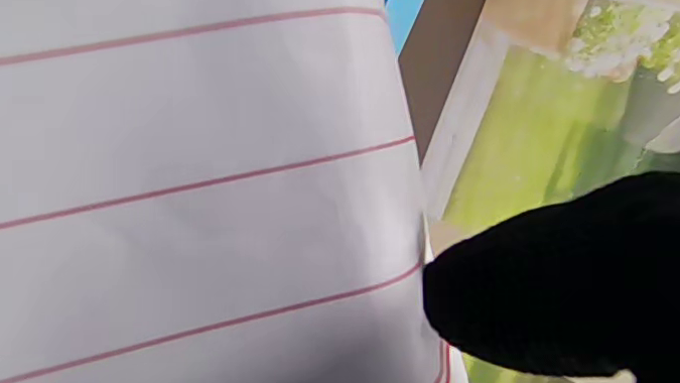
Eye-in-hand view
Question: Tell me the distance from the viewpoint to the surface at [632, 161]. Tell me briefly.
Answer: Depth: 43.3 centimetres.

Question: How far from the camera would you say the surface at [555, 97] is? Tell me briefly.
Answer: About 45.7 centimetres from the camera.

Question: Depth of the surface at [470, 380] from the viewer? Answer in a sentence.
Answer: It's 49.5 centimetres away.

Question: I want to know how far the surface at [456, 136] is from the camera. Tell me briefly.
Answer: Close to 49.6 centimetres.

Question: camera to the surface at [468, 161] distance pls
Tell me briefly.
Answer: 49.1 centimetres or so.

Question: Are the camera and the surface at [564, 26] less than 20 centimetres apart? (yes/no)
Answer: No

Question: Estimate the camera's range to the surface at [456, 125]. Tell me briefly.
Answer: 49.5 centimetres or so.

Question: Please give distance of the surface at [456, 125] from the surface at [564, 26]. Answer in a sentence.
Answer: My estimate is 10.8 centimetres.

